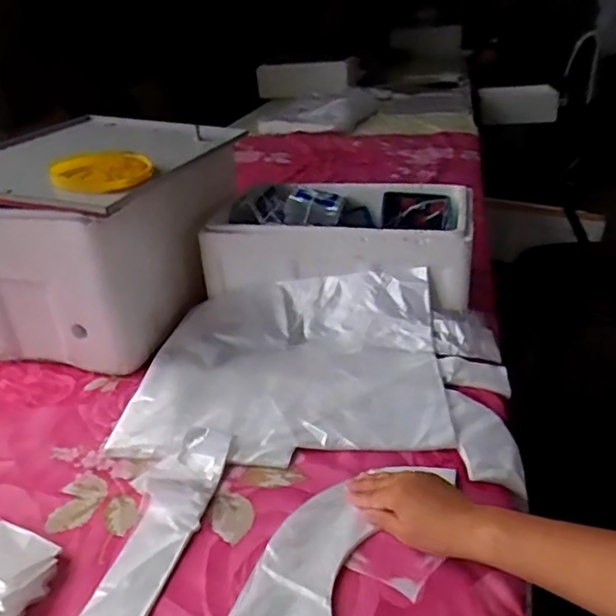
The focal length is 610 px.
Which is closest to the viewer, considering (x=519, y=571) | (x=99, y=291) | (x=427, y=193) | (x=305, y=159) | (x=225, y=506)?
(x=519, y=571)

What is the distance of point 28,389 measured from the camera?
2.690ft

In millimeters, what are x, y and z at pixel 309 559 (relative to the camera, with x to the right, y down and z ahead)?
(1, 227, 551)

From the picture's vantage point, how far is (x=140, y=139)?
110.2 cm

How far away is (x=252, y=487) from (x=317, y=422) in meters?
0.110

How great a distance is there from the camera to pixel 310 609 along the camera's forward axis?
51.1 cm

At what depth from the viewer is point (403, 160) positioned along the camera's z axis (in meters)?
1.781

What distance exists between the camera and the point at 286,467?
0.665 metres

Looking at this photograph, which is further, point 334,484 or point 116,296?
point 116,296

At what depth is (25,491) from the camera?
64.8cm

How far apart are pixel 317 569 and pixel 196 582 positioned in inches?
4.30

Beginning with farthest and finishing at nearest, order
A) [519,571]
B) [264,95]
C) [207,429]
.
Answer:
[264,95] > [207,429] > [519,571]

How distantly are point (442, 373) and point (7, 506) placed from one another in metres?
0.526

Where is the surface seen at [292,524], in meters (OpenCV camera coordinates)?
(-0.015, 0.208, 0.588)

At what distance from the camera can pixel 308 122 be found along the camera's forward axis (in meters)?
2.067

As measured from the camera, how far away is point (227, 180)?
3.262 feet

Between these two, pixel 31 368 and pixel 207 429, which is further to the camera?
pixel 31 368

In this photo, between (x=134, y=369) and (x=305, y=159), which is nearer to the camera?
(x=134, y=369)

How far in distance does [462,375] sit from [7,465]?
553 millimetres

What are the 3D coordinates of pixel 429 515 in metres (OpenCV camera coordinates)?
(0.106, 0.181, 0.534)

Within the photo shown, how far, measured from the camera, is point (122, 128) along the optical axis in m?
1.089

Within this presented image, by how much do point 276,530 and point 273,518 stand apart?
20mm

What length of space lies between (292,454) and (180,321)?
1.028ft
